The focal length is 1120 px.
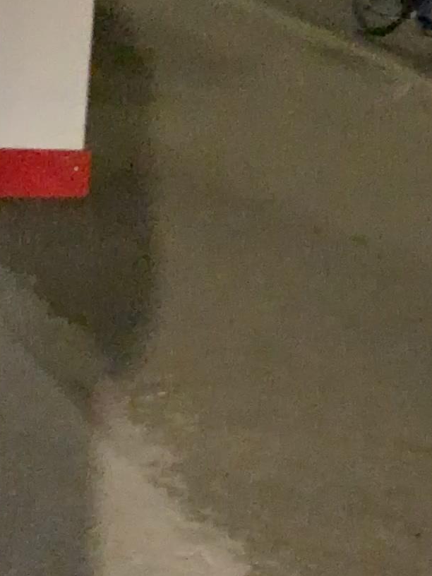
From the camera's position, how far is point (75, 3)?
131 inches

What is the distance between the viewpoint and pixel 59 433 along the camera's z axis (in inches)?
86.6

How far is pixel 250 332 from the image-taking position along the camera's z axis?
2.81 metres

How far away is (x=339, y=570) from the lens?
6.26 ft

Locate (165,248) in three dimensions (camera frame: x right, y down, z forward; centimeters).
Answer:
(-15, -12, 329)

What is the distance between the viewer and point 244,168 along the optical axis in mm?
4164

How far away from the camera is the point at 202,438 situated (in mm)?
2270

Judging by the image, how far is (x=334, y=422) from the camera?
7.98 feet

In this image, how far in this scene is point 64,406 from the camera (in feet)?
7.55

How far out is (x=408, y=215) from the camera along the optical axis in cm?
398
